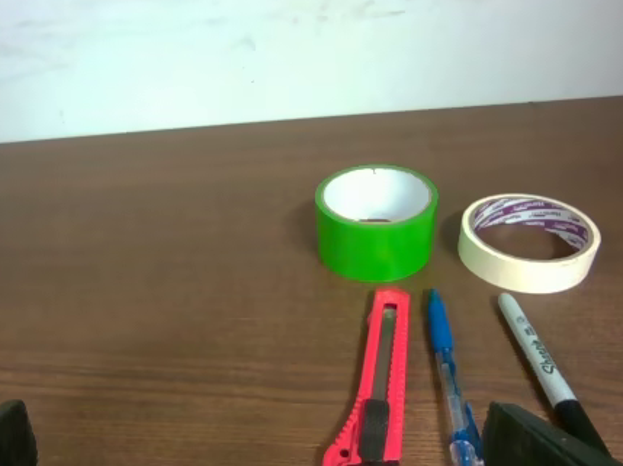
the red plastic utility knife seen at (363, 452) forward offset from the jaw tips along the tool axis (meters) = 0.10
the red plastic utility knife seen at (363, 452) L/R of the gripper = right
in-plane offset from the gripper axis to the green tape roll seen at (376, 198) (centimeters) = right: 9 and down: 5
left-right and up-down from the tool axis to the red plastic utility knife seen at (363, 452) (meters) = right: 0.05 and down: 0.12
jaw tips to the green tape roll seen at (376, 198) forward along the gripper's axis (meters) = 0.31
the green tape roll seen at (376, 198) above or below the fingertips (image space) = above
